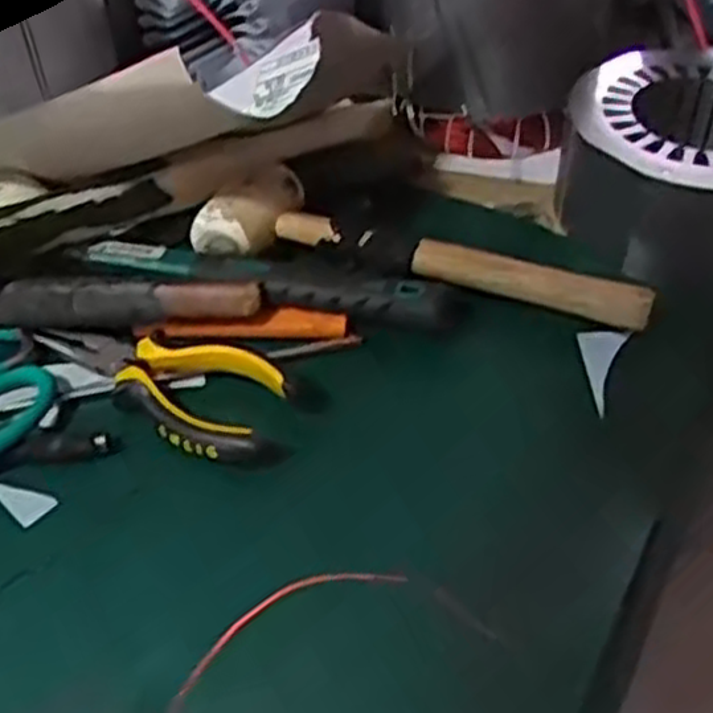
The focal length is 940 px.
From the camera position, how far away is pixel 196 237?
53.5 centimetres

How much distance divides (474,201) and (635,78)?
12.9 cm

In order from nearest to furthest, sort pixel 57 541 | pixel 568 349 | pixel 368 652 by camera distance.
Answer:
pixel 368 652 < pixel 57 541 < pixel 568 349

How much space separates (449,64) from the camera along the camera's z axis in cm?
58.9

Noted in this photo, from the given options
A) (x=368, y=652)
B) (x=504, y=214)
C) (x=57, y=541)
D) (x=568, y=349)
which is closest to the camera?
(x=368, y=652)

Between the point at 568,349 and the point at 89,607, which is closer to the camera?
the point at 89,607

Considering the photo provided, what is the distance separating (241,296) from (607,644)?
247mm

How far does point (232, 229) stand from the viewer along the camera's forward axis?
0.523m

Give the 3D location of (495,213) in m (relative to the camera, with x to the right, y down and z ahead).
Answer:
(0.090, -0.093, 0.600)

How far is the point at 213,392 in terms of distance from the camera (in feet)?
1.652

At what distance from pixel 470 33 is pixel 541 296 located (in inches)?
7.12

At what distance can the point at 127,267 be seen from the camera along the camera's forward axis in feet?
1.713

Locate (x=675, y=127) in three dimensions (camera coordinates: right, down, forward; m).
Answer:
(0.212, -0.152, 0.607)

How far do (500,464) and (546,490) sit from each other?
32mm

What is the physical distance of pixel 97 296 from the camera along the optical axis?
49.9cm

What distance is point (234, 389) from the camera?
0.503 metres

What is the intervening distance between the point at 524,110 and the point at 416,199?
0.099m

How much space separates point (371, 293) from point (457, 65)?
0.187m

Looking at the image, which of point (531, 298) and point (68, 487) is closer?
point (68, 487)

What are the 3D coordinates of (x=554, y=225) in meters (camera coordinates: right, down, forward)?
(0.125, -0.082, 0.580)

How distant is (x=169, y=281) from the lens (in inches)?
20.16

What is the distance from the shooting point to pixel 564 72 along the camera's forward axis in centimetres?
62.3

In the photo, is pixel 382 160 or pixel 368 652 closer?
pixel 368 652
